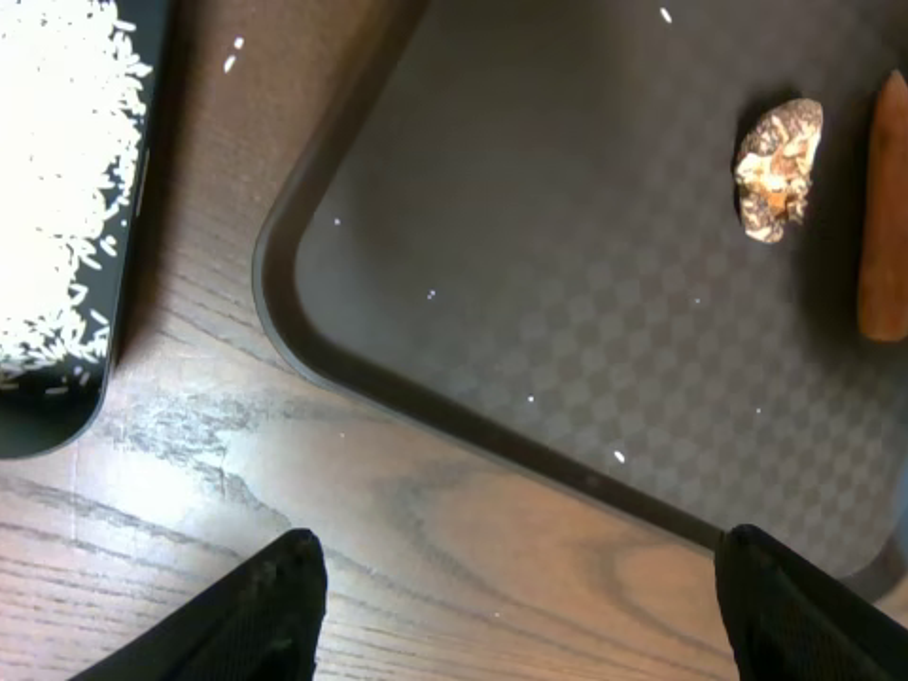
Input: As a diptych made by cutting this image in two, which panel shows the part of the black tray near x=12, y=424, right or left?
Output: left
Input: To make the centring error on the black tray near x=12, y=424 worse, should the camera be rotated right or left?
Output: right
